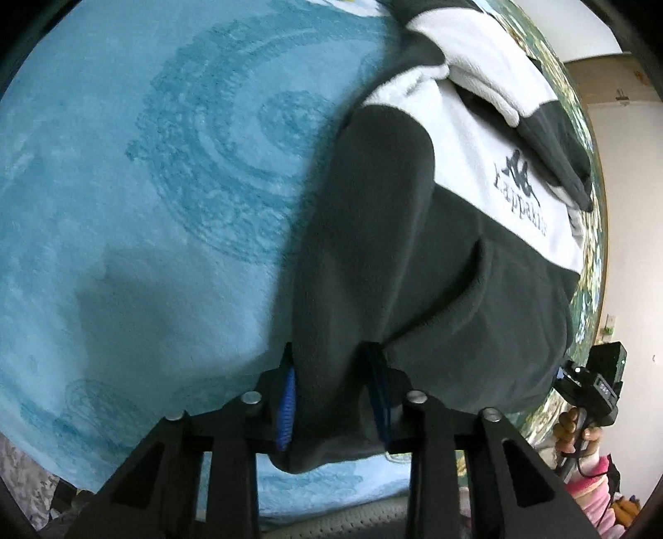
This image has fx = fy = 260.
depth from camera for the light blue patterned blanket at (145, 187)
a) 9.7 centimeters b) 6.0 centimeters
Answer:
a
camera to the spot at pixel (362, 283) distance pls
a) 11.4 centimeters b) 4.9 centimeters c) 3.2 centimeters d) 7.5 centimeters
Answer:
a
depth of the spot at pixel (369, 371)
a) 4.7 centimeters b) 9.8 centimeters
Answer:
b
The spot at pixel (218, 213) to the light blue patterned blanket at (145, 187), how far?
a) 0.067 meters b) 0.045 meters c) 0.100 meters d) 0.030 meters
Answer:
b
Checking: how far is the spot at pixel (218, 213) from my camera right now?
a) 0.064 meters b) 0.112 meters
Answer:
b
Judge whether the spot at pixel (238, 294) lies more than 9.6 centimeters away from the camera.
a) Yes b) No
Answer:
a
